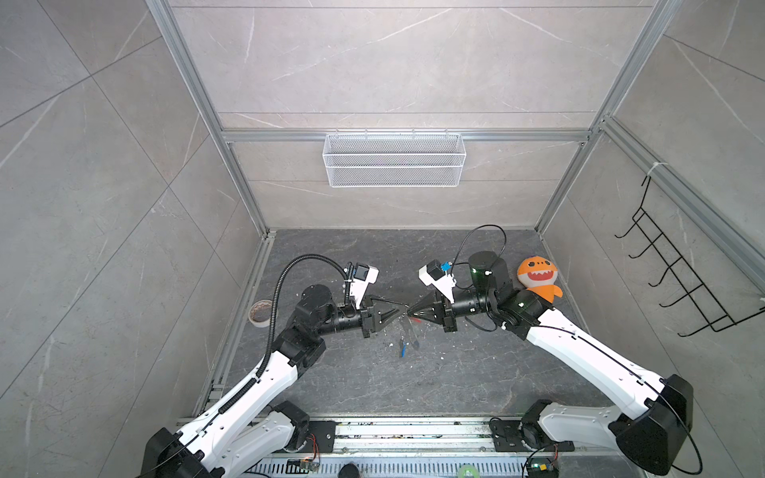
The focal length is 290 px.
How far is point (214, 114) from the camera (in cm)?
87.7
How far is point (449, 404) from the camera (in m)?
0.81
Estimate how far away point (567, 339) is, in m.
0.48
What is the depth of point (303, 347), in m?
0.55
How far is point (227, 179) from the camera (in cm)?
102.0
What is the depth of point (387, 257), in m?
1.14
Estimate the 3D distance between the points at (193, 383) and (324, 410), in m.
0.36
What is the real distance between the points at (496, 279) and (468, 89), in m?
0.60
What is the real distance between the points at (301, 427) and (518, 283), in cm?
81.8
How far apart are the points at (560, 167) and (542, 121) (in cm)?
21.0
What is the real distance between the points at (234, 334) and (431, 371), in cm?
65.0
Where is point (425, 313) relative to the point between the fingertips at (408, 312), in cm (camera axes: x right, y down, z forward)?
3.9, 0.2, -0.2
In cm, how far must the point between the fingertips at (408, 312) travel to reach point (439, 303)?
8.3
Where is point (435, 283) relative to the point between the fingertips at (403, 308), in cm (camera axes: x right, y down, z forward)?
6.1, -6.1, -5.8
